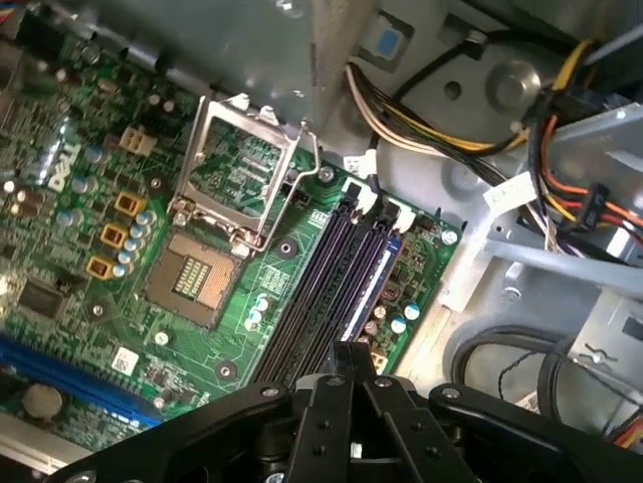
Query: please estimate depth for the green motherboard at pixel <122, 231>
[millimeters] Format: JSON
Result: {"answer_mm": 199}
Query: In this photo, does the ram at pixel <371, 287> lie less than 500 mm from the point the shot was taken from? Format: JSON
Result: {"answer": true}
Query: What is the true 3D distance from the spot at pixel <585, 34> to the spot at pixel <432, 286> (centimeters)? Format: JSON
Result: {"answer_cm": 14.0}
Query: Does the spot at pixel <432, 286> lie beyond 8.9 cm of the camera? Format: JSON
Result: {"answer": true}
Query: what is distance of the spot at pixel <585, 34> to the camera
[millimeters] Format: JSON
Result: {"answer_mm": 185}
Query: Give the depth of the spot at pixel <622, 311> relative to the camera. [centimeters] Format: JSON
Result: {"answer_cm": 17.0}
